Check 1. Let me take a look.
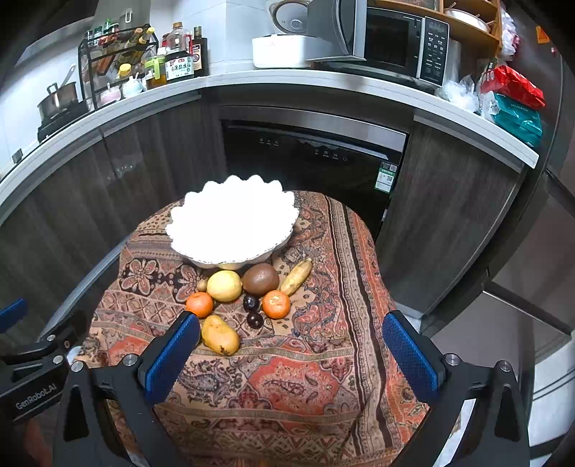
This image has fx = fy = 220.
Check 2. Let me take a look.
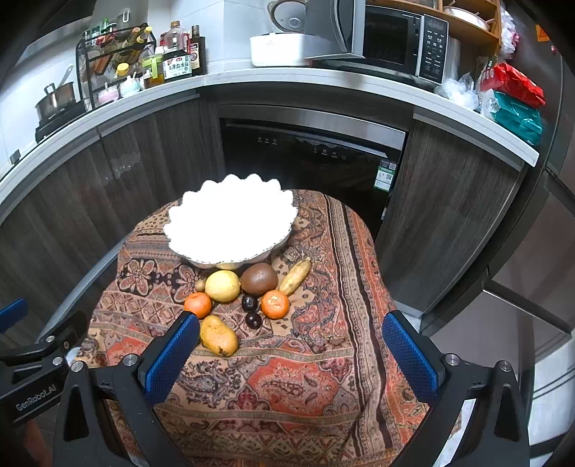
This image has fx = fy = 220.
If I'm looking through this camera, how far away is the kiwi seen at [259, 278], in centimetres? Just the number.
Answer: 36.2
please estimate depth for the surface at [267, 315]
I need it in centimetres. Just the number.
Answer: 34.2
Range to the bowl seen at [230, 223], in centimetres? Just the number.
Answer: 50.6
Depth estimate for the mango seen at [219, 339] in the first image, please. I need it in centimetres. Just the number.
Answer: 29.3
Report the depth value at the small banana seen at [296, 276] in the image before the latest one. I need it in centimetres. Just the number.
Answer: 39.0
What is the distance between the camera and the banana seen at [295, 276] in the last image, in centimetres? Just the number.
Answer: 38.8
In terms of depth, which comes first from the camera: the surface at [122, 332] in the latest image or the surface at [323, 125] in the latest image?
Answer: surface at [122, 332] in the latest image
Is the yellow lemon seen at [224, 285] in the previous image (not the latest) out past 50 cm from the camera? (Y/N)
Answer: N.
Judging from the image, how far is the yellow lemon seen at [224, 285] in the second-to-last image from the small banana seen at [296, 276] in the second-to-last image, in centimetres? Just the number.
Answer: 12.7
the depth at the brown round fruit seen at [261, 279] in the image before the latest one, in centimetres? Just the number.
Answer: 36.6
